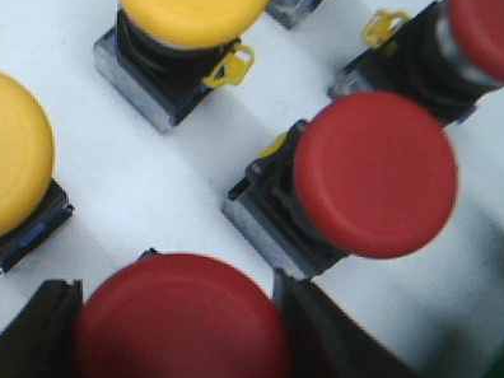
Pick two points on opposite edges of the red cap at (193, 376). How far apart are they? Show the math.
True size: about 3.6 cm
Opposite edges: (71, 376), (288, 376)
Size in the image = 288 - 71 = 217 px
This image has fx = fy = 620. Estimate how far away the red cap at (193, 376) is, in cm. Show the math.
Depth = focal length * true size / size in the image = 620 * 3.6 / 217 = 10.3 cm
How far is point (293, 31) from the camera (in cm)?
22.8
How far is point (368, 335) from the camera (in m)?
0.098
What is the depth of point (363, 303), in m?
0.213
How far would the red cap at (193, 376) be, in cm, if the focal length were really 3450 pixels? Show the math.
Depth = focal length * true size / size in the image = 3450 * 3.6 / 217 = 57.2 cm
